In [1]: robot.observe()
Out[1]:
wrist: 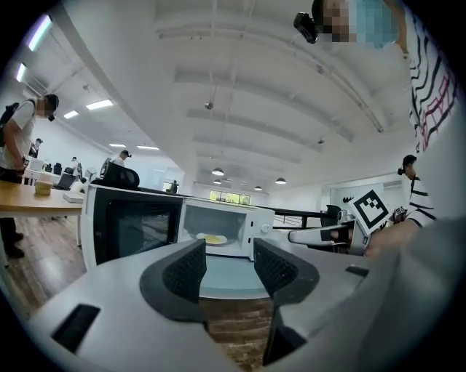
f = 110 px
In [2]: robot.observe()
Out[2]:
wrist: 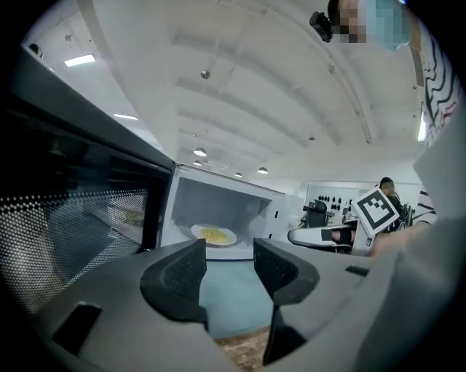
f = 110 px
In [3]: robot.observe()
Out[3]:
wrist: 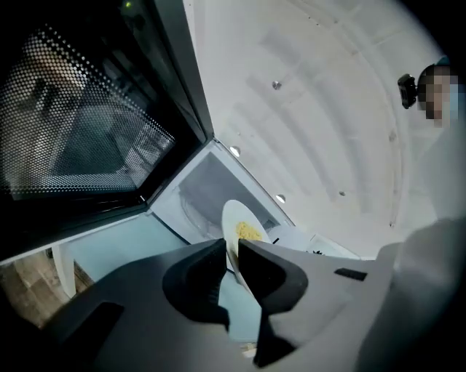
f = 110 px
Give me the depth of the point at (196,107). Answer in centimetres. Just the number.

10.8

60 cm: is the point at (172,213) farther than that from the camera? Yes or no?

no

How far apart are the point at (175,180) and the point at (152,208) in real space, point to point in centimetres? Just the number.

9.4

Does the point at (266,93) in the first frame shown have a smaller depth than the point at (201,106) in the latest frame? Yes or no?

no

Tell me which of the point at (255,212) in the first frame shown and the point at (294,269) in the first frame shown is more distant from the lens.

point at (255,212) in the first frame shown

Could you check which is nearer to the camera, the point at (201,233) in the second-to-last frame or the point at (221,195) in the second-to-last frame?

point at (201,233) in the second-to-last frame

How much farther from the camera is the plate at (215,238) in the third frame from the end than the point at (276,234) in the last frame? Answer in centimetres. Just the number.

24.8

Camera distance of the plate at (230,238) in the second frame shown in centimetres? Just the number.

35.3

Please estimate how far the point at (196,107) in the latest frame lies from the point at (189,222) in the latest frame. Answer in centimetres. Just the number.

26.3

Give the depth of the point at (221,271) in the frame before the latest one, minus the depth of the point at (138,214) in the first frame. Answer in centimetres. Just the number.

3.4

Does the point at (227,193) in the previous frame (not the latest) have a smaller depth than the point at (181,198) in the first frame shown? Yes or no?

no

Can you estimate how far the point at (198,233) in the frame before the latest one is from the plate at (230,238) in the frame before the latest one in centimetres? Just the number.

11.0

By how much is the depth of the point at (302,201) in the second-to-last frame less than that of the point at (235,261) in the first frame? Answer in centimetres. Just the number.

8.9

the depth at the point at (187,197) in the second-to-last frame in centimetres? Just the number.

49.5

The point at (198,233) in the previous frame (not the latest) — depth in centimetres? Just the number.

32.3

